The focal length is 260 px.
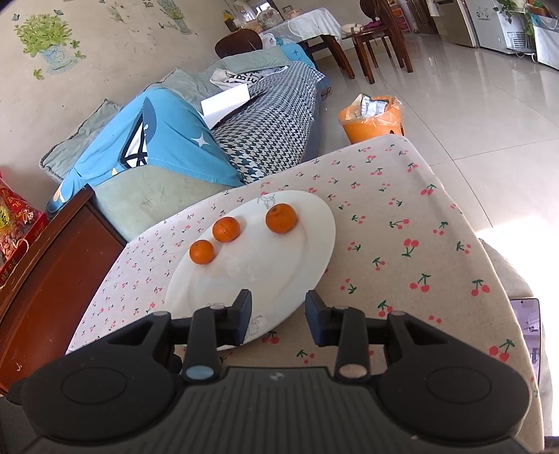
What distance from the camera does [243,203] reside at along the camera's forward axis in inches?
15.05

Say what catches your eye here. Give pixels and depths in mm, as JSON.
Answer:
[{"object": "dark wooden cabinet", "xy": [52, 265], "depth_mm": 361}]

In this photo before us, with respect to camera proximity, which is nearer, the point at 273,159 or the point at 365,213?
the point at 365,213

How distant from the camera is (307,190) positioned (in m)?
0.319

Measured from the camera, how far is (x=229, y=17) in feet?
7.143

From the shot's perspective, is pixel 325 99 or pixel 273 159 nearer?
pixel 273 159

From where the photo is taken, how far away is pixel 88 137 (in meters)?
0.698

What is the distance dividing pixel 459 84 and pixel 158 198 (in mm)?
1713

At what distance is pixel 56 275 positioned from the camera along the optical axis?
1.198ft

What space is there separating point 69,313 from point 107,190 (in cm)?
26.4

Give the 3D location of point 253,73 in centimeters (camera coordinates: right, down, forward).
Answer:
(-14.6, -107.5, 149.6)

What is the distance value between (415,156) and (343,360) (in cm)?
26.6

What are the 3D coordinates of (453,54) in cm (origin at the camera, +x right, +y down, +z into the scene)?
(170.7, -172.8, 158.7)

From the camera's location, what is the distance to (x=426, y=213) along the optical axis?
7.73 inches

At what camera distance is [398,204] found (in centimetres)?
22.3

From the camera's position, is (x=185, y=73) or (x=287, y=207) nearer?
(x=287, y=207)

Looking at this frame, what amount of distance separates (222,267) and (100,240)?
0.387m

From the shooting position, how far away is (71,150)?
24.08 inches
